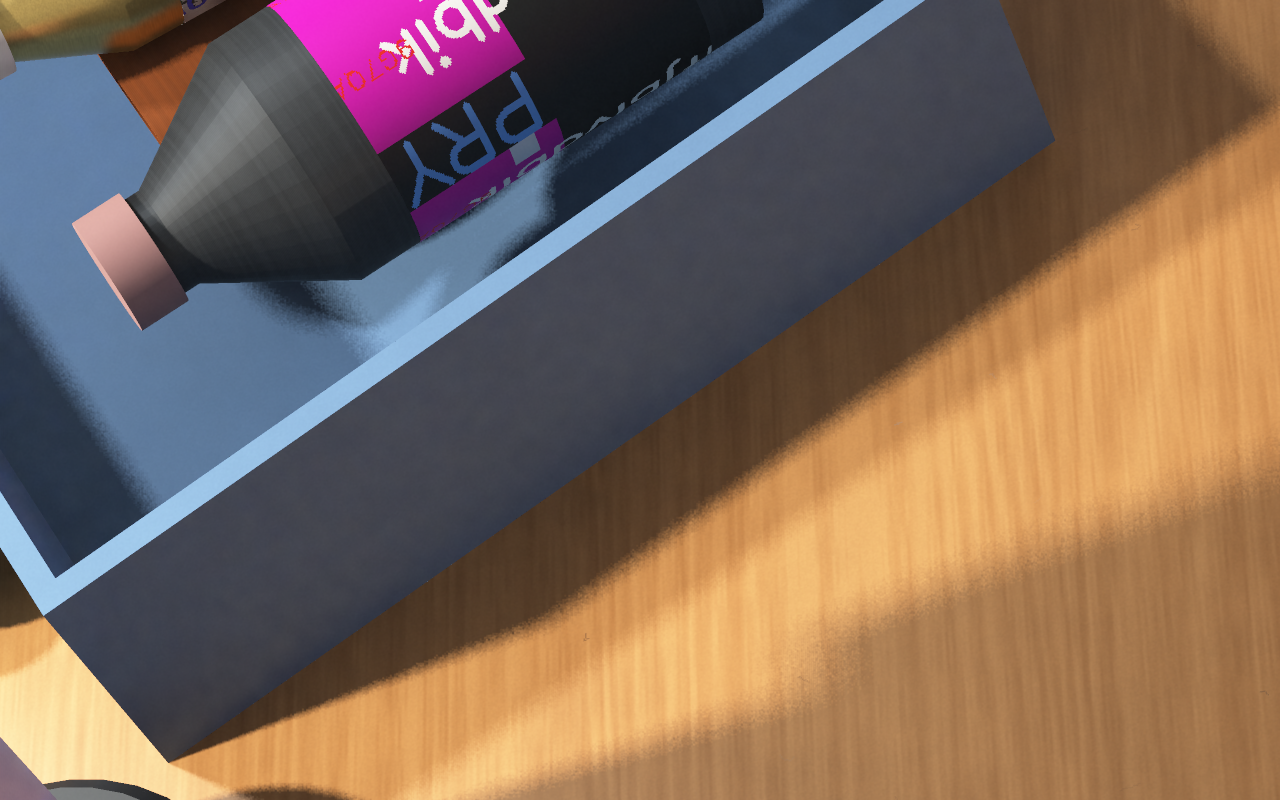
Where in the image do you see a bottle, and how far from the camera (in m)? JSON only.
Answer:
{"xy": [376, 130], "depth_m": 1.073}

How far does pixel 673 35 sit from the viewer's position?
1093 mm

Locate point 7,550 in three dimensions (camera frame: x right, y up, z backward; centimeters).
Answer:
(-14.4, -3.4, -106.5)

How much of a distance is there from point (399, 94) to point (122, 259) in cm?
7.5

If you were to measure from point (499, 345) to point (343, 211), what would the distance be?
0.05m

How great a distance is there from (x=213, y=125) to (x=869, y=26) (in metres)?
0.15

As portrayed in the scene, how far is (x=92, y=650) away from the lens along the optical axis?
107.0 centimetres

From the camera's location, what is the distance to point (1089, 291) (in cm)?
110.4

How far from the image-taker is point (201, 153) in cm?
108.1

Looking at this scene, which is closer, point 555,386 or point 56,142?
point 555,386

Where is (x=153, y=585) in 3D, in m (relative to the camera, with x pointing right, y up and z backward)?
(-0.111, -0.042, -1.066)

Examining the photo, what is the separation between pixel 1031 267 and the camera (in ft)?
3.65

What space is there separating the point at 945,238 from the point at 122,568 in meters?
0.22

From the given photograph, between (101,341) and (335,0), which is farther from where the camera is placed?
(101,341)

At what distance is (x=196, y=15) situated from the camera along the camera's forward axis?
1.13 m

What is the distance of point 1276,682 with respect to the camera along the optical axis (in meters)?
1.04

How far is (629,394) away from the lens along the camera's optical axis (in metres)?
1.11
